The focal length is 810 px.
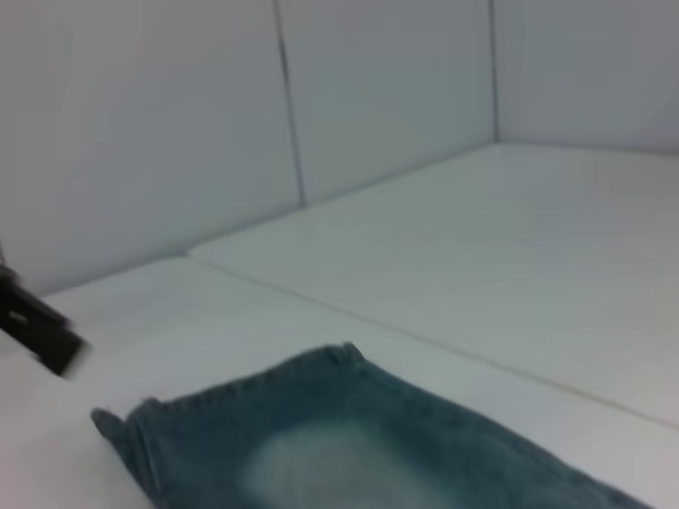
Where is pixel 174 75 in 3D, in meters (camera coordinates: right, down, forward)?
(-0.193, -0.210, 0.951)

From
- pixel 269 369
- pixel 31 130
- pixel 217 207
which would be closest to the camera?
pixel 269 369

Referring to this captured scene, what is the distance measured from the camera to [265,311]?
771mm

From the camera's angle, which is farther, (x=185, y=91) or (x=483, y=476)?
(x=185, y=91)

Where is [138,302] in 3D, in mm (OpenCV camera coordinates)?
(-210, 50, 842)

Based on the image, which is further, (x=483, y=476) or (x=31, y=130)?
(x=31, y=130)

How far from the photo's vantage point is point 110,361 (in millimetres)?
708

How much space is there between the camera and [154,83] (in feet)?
3.078

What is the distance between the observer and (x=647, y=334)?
628 millimetres

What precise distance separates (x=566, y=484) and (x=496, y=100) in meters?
0.921

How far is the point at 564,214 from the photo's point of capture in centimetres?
93.7

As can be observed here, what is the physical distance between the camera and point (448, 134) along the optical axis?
4.083ft

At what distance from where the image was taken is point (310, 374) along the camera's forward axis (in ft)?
1.983

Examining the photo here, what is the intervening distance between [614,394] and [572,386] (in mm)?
28

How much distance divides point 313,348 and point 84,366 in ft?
0.667

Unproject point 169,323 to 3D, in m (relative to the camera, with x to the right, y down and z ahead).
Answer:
(-0.164, 0.067, 0.774)

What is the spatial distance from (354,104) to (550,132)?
0.318m

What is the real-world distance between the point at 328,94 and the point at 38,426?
62.8 cm

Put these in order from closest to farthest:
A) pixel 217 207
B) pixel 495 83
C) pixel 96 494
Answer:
1. pixel 96 494
2. pixel 217 207
3. pixel 495 83

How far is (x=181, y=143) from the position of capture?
3.204ft

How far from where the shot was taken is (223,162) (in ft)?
3.338

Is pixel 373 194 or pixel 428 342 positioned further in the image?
pixel 373 194

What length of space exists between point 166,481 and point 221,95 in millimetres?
600
